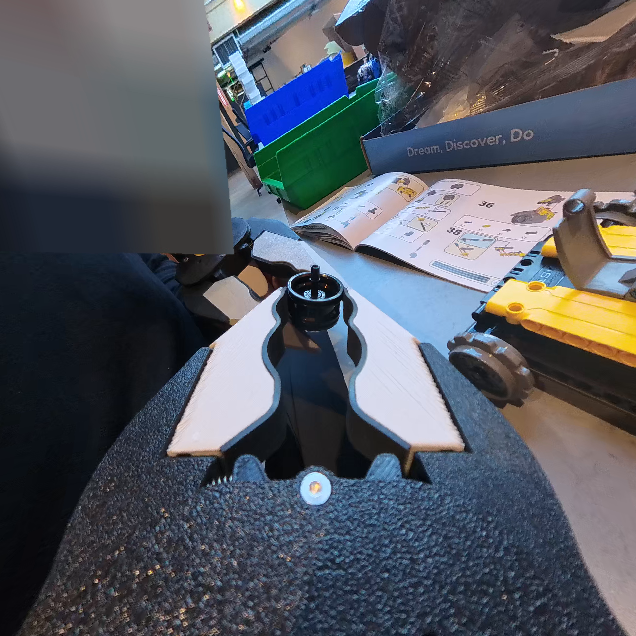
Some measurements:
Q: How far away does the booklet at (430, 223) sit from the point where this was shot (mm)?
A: 259
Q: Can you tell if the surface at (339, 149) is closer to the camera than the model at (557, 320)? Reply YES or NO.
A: NO.
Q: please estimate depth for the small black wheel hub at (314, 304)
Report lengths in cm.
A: 13.3
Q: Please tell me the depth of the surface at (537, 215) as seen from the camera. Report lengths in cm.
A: 21.6
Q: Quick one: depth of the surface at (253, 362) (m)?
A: 0.087
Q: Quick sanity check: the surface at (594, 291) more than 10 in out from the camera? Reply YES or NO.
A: NO.
